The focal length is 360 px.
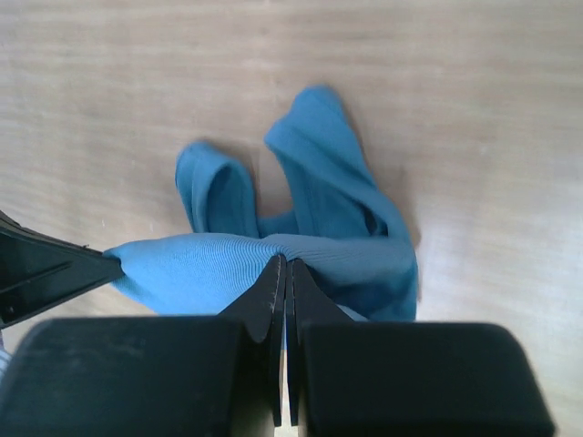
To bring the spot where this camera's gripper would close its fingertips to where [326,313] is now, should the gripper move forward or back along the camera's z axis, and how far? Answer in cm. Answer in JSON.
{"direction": "back", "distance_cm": 6.6}

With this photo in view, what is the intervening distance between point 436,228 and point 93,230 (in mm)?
396

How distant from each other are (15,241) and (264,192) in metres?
0.186

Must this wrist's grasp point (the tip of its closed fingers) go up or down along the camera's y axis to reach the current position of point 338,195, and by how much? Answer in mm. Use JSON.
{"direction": "up", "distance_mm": 35}

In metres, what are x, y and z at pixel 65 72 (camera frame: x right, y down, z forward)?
(-0.258, -0.165, 0.400)

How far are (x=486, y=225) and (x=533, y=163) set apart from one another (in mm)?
48

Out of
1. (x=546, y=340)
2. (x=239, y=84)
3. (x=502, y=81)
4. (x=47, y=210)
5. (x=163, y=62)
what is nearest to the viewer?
(x=502, y=81)

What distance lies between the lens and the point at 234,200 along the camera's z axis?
320mm

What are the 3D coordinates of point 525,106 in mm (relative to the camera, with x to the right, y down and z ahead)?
(145, -69, 220)

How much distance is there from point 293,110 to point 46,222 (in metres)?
0.404

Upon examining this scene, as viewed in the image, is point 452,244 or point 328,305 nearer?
point 328,305

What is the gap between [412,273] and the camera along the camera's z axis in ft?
0.840

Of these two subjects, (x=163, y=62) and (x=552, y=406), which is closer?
(x=552, y=406)

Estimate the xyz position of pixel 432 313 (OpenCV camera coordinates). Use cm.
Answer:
(10.8, 7.4, 27.4)

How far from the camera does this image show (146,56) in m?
0.344

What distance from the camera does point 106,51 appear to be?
1.197 feet

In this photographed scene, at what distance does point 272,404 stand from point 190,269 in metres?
0.130

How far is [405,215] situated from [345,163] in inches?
2.35

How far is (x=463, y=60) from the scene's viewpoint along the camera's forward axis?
0.229 metres

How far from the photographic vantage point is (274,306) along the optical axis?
0.087 meters

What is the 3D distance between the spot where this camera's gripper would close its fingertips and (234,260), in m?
0.029

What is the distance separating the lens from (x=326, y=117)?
262 mm

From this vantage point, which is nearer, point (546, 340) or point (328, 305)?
point (328, 305)

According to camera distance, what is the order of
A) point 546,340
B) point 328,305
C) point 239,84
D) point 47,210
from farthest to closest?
1. point 47,210
2. point 239,84
3. point 546,340
4. point 328,305

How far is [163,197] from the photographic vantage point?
0.374 metres

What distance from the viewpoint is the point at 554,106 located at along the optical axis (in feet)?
0.701

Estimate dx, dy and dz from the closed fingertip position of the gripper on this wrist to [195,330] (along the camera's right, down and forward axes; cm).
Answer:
(-0.7, -0.7, -11.5)
